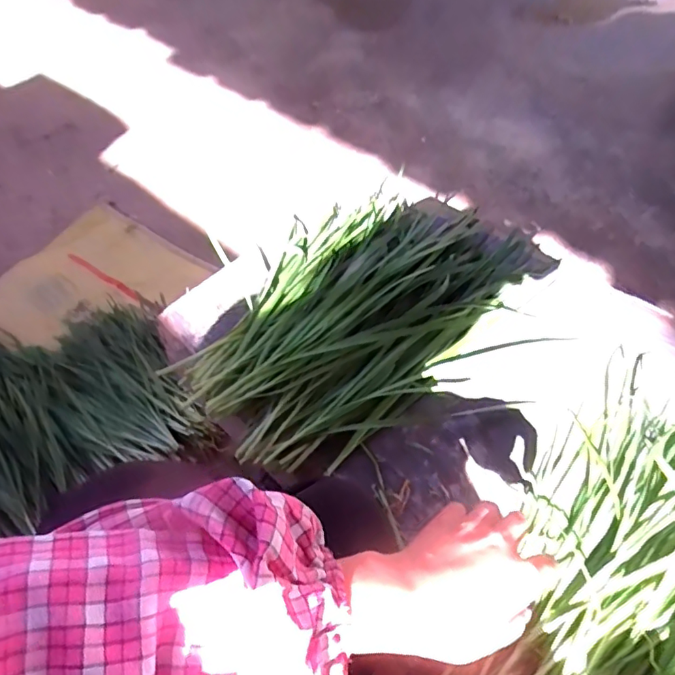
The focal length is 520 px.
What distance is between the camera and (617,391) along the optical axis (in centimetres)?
53.4

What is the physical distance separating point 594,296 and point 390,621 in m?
0.514

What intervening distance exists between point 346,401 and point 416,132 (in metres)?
1.029

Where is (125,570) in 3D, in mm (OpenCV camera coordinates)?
(-82, 90, 201)

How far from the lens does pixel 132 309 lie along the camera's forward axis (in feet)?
3.487

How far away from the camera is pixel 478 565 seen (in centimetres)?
26.9

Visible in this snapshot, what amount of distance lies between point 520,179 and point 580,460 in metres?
0.926

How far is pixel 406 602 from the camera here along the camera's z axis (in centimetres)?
24.3

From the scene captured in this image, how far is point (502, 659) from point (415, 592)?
0.209m

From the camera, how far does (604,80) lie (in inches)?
59.60

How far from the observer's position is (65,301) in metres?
1.121

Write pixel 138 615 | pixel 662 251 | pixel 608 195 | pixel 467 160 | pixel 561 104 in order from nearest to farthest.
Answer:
pixel 138 615 → pixel 662 251 → pixel 608 195 → pixel 467 160 → pixel 561 104

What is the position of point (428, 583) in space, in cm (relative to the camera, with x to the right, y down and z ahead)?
(4.4, 11.9, 25.2)

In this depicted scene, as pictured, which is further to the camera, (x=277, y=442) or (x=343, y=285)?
(x=343, y=285)

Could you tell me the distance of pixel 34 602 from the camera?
18.6 cm

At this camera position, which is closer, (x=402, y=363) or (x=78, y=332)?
(x=402, y=363)

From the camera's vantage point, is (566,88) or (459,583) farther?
(566,88)

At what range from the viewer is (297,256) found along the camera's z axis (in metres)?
0.662

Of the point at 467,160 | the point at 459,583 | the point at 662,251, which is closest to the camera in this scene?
the point at 459,583

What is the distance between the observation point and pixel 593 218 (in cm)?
113.6

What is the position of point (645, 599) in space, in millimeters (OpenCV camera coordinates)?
(228, 195, 387)

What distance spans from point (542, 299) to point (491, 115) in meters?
1.046

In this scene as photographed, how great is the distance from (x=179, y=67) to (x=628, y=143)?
1.596 m
